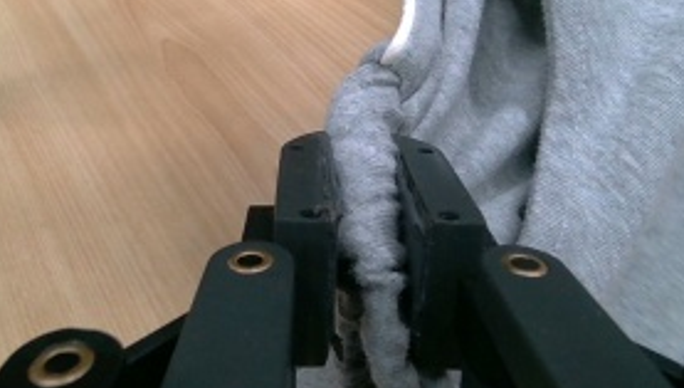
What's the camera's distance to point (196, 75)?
303 mm
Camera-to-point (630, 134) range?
128 mm
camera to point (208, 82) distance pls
300 mm
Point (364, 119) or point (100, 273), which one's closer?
point (364, 119)
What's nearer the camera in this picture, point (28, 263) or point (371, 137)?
point (371, 137)
